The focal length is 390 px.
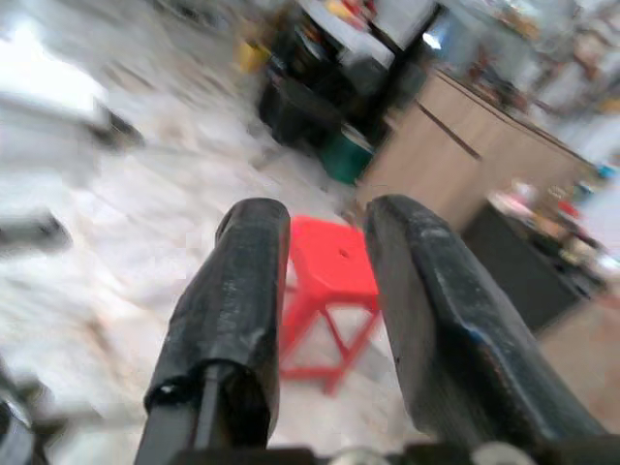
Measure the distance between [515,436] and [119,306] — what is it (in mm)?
1163

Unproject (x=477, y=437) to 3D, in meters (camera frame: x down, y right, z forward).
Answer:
(0.042, 0.033, 0.077)

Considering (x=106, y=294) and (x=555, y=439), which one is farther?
(x=106, y=294)

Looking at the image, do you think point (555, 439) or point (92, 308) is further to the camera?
point (92, 308)

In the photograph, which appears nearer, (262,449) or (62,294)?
(262,449)

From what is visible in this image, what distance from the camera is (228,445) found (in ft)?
0.22

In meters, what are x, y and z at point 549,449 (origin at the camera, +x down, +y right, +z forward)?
(0.037, 0.039, 0.064)

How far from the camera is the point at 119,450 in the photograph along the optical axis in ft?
2.65

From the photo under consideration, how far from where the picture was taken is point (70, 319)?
0.98 m

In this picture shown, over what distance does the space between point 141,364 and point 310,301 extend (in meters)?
0.47

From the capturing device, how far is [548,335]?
2.482 ft

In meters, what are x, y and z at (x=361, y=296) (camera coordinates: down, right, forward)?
(0.167, 0.118, 0.929)

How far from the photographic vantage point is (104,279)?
1110mm

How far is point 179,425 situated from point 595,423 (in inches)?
2.92

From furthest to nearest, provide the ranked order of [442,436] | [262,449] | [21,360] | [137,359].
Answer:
[137,359] → [21,360] → [442,436] → [262,449]

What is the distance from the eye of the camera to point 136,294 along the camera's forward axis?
1.12 metres

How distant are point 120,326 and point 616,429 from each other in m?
1.08

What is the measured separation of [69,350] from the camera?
916mm

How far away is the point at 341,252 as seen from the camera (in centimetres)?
100.3

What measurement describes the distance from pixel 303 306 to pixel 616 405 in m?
0.59

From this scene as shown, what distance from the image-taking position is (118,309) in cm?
105.7

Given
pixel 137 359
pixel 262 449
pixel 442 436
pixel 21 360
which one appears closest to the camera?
pixel 262 449
